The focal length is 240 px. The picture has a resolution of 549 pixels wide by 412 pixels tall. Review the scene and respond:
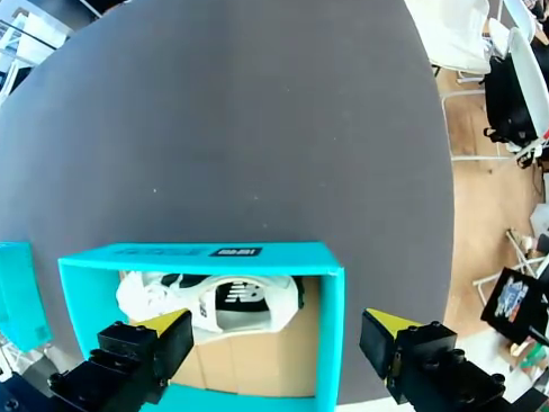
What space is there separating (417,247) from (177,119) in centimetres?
44.0

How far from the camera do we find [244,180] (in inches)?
13.58

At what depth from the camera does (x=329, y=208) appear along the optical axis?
33.5 centimetres

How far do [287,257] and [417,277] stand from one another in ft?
0.793

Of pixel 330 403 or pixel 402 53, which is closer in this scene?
pixel 330 403

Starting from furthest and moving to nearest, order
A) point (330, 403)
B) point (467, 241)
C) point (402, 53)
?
point (467, 241) > point (402, 53) > point (330, 403)

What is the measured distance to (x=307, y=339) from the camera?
331mm

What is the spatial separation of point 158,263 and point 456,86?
1677 mm

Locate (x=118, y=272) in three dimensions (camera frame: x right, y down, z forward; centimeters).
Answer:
(-28.9, 11.8, 35.9)

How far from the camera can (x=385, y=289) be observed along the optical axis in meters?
0.327

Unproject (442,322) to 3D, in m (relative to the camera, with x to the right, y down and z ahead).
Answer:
(0.311, 0.208, 0.318)

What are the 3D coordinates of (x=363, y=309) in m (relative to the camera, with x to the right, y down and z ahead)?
(0.141, 0.160, 0.330)

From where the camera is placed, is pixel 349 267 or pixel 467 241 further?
pixel 467 241

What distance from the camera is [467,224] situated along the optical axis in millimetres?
1017

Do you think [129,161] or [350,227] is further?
[129,161]

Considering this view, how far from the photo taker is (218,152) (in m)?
0.348

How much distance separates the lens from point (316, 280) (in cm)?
33.1

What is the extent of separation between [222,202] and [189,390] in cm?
37.0

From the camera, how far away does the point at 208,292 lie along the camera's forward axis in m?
0.246

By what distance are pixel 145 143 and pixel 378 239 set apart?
0.410 metres

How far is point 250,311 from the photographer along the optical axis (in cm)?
28.9

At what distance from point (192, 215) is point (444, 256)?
16.45 inches

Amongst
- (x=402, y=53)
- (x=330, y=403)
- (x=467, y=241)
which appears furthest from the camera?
(x=467, y=241)
